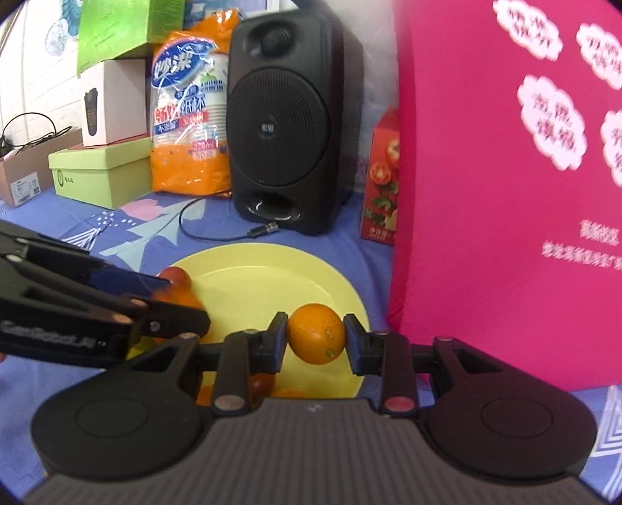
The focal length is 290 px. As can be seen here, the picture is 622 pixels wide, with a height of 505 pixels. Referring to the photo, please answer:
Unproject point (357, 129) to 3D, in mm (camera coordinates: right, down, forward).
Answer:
(54, -147, 332)

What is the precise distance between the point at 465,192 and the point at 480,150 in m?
0.029

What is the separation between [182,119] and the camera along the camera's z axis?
1.097ft

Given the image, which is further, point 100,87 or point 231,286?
point 100,87

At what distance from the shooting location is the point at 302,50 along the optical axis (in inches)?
8.33

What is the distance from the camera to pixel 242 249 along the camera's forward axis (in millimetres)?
250

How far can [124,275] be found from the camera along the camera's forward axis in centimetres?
14.5

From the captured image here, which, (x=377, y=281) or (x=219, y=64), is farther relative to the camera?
(x=219, y=64)

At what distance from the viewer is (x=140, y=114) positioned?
414mm

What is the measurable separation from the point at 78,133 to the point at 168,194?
0.440 metres

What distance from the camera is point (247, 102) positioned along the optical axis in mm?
253

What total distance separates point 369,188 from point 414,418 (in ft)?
0.767

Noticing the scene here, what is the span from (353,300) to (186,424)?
163 millimetres

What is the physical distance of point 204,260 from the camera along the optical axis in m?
0.242

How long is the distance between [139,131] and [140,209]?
7.42 inches

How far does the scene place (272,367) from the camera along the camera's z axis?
0.305ft

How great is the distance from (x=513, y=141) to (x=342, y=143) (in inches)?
6.44

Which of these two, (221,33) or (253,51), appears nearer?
(253,51)

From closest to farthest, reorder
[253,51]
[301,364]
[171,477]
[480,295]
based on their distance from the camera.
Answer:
[171,477] → [480,295] → [301,364] → [253,51]

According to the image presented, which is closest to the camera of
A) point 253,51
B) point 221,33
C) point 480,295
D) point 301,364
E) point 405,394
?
point 405,394

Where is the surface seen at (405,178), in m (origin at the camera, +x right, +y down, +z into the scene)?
(0.057, -0.044, 0.170)

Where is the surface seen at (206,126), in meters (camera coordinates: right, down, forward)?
(-0.139, -0.159, 0.333)

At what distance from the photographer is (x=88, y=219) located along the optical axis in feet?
1.064
